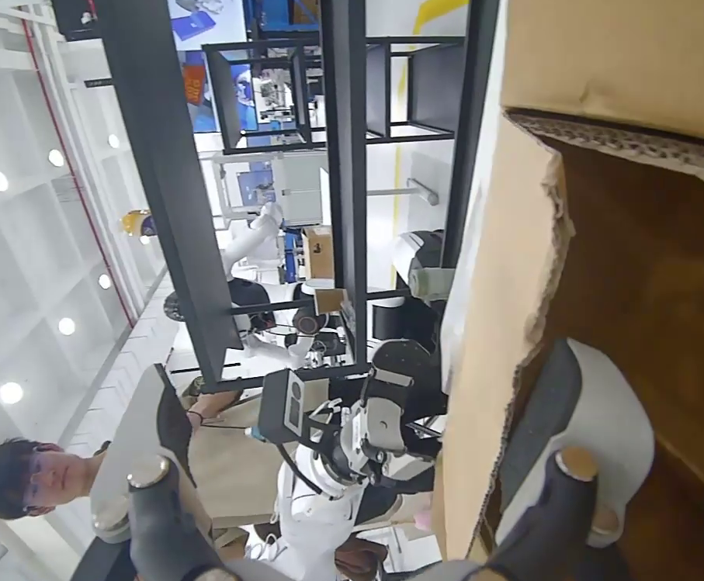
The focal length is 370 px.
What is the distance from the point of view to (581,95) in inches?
4.55

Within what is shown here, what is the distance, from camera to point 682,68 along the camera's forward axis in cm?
8.1

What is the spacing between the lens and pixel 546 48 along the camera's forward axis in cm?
12.8

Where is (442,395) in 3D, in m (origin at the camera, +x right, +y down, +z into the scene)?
(0.094, 0.117, 0.388)

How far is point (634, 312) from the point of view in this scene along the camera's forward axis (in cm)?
23.5

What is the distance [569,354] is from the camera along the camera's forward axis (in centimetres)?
8.7

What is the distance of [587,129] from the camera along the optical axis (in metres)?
0.119

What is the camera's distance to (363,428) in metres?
0.344

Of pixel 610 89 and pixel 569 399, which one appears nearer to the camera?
pixel 569 399

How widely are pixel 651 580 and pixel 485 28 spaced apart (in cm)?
100.6

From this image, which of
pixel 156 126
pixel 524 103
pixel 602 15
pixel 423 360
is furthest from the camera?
pixel 156 126

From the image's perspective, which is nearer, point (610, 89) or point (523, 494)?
point (523, 494)

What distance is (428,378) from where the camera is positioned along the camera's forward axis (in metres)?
0.381

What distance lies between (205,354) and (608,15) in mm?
764

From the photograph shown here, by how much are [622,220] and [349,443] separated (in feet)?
0.968

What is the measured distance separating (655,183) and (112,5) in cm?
66.6

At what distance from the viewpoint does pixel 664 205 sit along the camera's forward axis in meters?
0.201

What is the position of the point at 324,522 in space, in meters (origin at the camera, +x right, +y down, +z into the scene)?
(-0.038, 0.296, 0.449)

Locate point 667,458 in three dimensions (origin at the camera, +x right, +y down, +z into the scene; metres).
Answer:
(0.222, 0.119, 0.238)

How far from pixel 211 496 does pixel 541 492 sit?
93.2 centimetres

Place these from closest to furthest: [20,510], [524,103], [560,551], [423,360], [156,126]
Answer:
[560,551], [524,103], [423,360], [156,126], [20,510]

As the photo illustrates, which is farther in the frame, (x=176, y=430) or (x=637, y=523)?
(x=637, y=523)

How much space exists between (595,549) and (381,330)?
140.8cm
